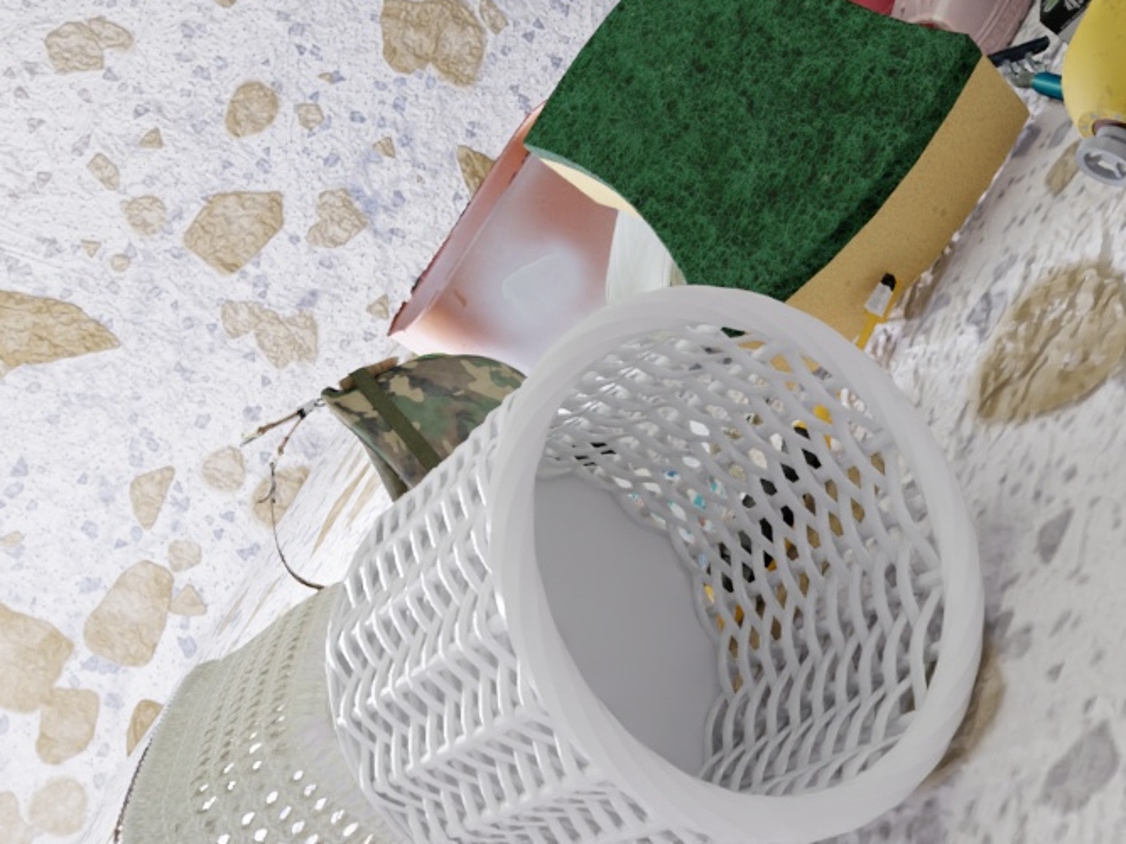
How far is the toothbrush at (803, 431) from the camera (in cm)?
75.5
